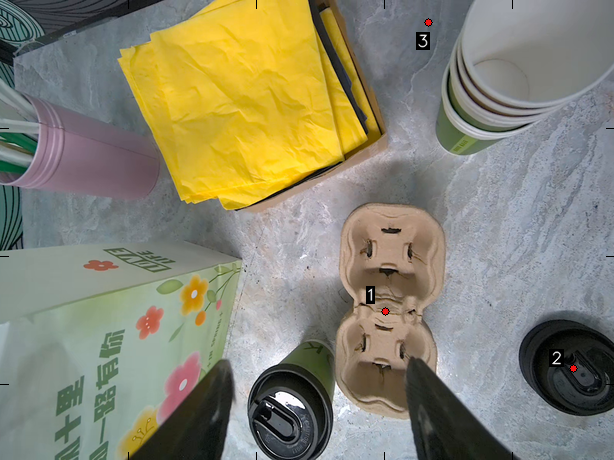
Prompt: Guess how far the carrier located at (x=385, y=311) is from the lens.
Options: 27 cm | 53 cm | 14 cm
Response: 27 cm

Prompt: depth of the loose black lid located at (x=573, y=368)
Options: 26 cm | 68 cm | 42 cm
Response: 26 cm

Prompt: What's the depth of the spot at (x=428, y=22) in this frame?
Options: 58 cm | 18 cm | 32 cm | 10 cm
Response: 32 cm

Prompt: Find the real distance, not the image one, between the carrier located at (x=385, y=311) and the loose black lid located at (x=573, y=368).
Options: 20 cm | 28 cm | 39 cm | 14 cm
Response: 20 cm

